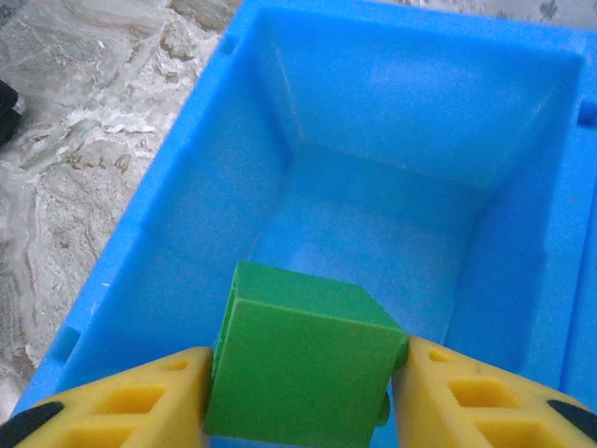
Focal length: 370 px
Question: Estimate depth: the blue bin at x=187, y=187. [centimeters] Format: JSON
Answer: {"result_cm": 15.3}

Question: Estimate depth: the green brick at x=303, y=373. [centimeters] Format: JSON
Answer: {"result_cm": 7.8}

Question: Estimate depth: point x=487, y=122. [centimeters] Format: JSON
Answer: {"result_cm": 17.5}

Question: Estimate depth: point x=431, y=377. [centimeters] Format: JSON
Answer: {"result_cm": 7.1}

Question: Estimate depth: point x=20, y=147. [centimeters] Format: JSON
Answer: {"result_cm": 31.1}

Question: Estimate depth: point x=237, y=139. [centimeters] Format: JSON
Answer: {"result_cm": 18.0}

